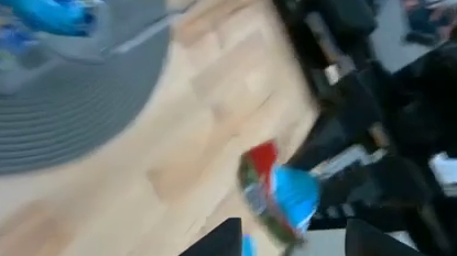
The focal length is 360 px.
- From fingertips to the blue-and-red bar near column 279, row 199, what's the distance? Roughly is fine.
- ~2 in
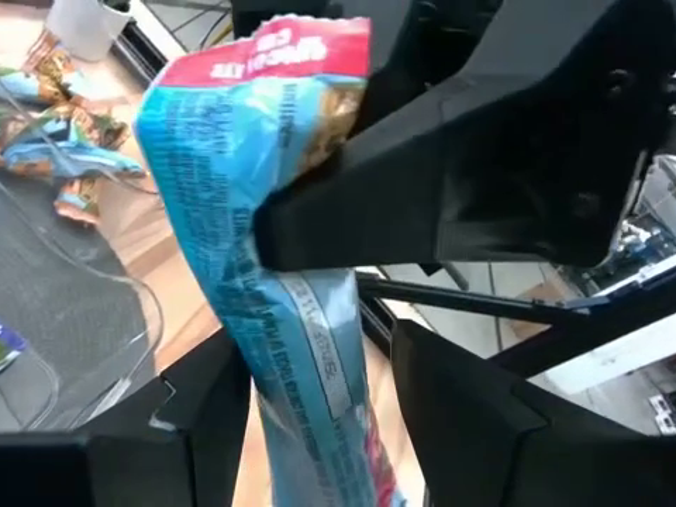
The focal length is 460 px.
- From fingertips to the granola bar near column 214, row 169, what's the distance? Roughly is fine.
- ~2 in
